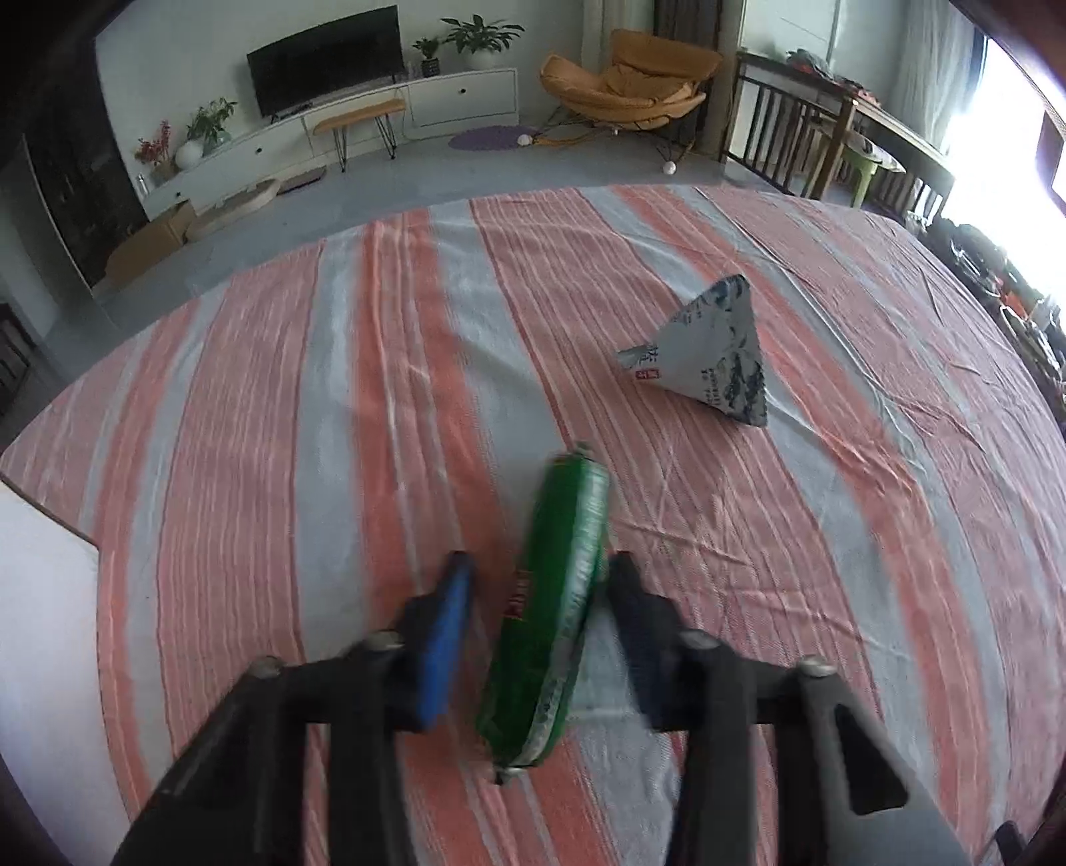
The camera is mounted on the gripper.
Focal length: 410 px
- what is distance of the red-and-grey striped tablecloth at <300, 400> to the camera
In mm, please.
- 159 mm or so.
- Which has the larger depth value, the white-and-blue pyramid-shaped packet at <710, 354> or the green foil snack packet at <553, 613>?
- The white-and-blue pyramid-shaped packet, I'd say.
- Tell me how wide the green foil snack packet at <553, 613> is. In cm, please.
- 2 cm or so.
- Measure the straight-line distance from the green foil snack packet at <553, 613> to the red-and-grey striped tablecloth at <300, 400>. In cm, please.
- I get 14 cm.
